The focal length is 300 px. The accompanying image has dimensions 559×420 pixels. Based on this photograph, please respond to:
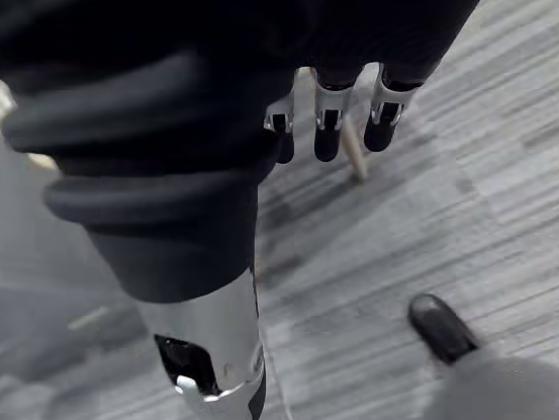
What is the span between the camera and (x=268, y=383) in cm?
61.5

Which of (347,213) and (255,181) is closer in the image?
(255,181)

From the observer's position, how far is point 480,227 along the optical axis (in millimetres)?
556

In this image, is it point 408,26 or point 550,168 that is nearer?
point 408,26

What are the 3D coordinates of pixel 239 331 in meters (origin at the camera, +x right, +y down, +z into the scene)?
(-0.010, 0.031, 0.077)

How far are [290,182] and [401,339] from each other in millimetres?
405

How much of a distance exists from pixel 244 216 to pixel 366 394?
0.608 m

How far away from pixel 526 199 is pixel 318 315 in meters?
0.438

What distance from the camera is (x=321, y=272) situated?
638 mm

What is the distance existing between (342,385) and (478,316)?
272 millimetres

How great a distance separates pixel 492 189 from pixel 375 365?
0.393 m

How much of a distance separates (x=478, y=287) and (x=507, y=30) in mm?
548

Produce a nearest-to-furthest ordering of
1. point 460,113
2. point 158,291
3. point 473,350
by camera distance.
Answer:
point 158,291
point 473,350
point 460,113

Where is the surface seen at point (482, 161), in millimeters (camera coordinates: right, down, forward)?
(393, -94, 586)

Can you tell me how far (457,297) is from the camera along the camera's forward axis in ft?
1.762

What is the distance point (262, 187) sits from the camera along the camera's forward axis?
2.514 ft

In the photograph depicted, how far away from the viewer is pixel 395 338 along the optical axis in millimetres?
554

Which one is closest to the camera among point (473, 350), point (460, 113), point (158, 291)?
point (158, 291)

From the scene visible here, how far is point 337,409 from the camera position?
55.7 centimetres

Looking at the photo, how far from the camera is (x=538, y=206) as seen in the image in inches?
20.96

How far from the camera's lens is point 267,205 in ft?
2.432

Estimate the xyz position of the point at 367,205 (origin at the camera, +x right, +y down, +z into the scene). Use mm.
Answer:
(186, -9, 644)
